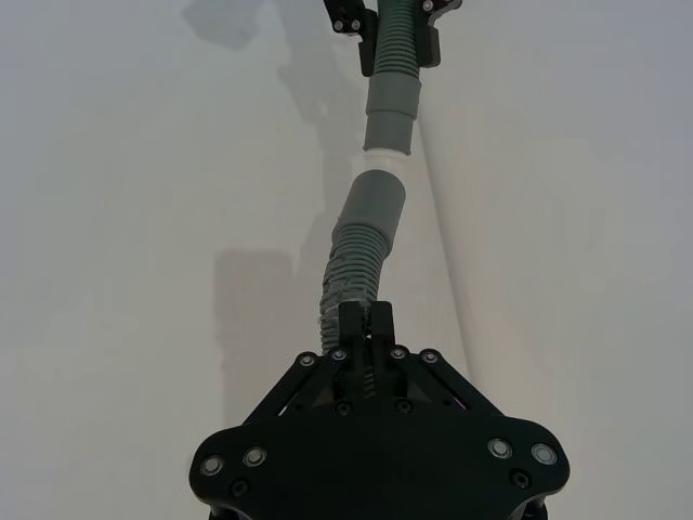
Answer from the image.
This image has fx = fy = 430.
Between the surface at (131, 181) and the surface at (301, 471), the lens is nearest to the surface at (301, 471).
Between the surface at (186, 427) and the surface at (113, 52), the lens is nearest to the surface at (186, 427).
Between the surface at (567, 278) and the surface at (223, 326), the lens is nearest to the surface at (223, 326).
Taking depth into account, the surface at (113, 52) and the surface at (301, 471) are 33.5 centimeters apart.
